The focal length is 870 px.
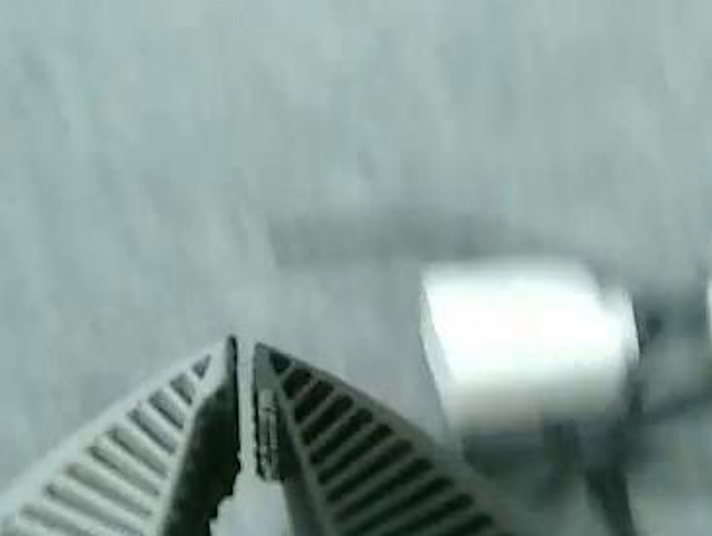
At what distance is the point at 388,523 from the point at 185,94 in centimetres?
24.9

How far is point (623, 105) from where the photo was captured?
335mm

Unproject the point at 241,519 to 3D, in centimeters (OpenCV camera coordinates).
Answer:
(-2.8, 6.2, 22.0)

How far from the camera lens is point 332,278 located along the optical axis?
0.270 metres

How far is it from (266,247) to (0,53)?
137 mm

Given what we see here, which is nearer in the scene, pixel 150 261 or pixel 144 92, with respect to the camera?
pixel 150 261

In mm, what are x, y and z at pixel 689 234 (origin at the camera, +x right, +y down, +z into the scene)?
(110, -11, 295)

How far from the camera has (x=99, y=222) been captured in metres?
0.274

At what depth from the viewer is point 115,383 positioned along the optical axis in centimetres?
23.9

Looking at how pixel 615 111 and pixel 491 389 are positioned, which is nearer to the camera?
pixel 491 389

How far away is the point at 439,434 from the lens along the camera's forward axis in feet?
0.786

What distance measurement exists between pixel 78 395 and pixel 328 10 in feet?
0.643

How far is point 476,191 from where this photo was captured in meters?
0.298

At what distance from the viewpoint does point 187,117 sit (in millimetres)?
309

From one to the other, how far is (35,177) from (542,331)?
16.9 cm

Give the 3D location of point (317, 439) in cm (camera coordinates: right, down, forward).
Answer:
(-0.5, 2.1, 10.9)

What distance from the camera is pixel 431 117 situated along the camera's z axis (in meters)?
0.321

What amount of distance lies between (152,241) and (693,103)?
21.1 centimetres

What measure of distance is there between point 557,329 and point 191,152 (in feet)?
0.454

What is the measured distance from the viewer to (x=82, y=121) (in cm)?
30.3

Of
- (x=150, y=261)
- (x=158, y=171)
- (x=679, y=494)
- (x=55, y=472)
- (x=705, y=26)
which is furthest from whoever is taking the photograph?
(x=705, y=26)

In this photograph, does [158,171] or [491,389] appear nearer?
[491,389]

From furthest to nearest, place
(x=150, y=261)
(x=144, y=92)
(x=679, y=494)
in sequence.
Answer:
1. (x=144, y=92)
2. (x=150, y=261)
3. (x=679, y=494)
